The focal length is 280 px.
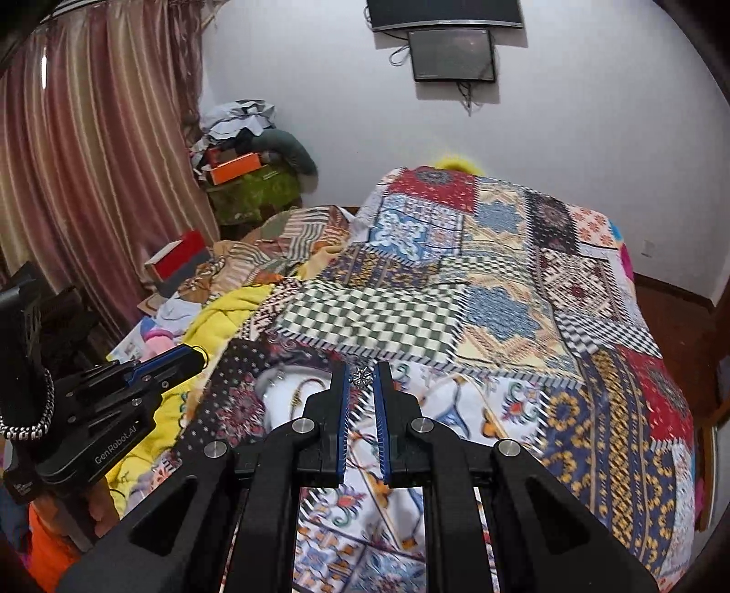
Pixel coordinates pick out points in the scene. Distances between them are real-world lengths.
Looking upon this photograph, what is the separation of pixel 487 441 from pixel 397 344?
0.154 meters

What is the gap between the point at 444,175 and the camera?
723 millimetres

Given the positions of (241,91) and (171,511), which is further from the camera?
(241,91)

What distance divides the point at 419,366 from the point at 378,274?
0.301m

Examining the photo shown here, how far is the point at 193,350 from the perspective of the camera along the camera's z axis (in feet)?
0.575

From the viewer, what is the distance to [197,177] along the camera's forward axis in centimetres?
145.6

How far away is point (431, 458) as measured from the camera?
0.066 meters

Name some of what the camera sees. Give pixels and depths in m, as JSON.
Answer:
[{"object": "silver star-shaped jewel", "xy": [360, 377], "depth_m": 0.326}, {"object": "white dish", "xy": [278, 387], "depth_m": 0.302}]

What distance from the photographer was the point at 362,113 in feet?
4.236

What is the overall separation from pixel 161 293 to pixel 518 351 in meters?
1.326

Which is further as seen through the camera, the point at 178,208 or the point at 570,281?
the point at 178,208

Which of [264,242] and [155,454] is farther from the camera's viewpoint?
[264,242]

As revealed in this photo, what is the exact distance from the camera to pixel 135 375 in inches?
5.57

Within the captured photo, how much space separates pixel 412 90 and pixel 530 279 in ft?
3.903

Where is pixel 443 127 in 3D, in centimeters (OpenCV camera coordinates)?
(44.4, -88.0, 117.4)

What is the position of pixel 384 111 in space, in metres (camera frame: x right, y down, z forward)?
(0.152, -1.004, 1.243)

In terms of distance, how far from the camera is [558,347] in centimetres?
31.7

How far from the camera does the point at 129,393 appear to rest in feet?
0.378
